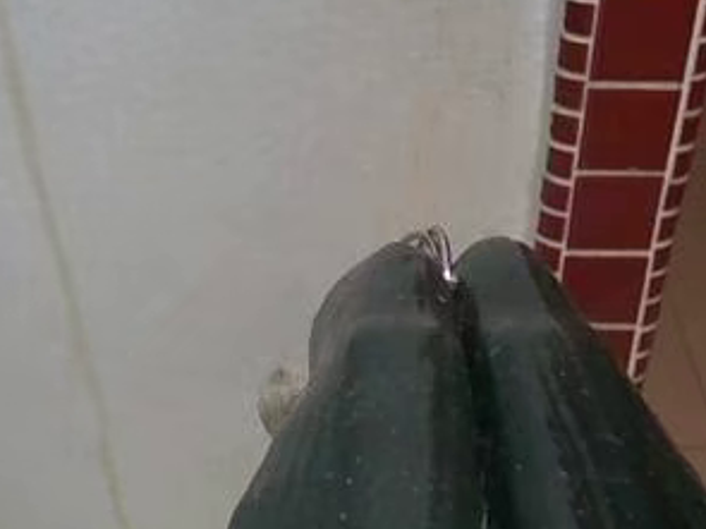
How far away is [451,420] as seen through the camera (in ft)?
0.222

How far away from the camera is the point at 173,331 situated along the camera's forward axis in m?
0.660

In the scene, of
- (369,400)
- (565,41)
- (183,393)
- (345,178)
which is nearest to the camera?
(369,400)

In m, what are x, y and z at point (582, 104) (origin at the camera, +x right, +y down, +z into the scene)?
(0.121, -0.084, 0.506)

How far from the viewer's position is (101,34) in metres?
0.539

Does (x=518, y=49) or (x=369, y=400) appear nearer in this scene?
(x=369, y=400)

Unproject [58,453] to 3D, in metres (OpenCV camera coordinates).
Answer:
(-0.224, 0.144, 0.740)

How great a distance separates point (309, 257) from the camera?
614mm

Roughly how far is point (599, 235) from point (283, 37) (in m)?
0.210

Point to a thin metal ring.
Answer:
[427, 242]

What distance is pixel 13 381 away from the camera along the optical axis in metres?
0.702

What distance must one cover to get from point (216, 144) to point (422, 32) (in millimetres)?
140

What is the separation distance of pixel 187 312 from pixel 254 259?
0.067 metres

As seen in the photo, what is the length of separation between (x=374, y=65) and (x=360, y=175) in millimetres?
71

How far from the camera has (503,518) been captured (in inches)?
2.51

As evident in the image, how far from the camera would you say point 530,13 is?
1.676 feet

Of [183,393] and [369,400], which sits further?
[183,393]

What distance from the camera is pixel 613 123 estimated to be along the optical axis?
0.509 meters
